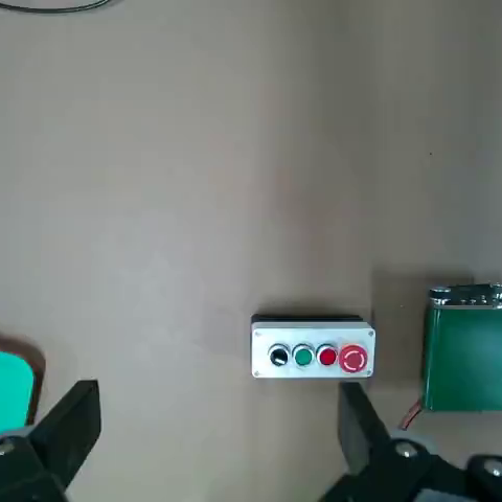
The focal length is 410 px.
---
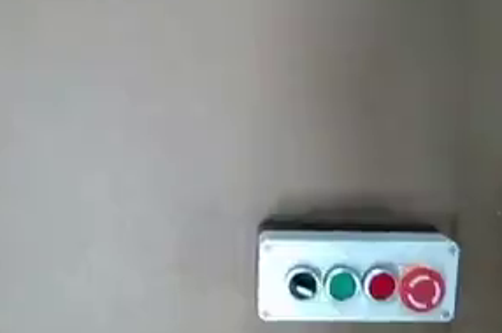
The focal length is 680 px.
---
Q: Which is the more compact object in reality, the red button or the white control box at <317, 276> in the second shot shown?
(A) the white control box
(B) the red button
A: (B)
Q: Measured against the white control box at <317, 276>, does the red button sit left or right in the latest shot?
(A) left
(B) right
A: (B)
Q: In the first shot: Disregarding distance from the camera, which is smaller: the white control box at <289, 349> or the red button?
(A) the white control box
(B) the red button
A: (B)
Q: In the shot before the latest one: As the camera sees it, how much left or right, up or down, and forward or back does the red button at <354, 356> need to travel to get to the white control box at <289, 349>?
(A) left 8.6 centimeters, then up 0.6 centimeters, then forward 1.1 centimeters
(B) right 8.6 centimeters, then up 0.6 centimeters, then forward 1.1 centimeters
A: (A)
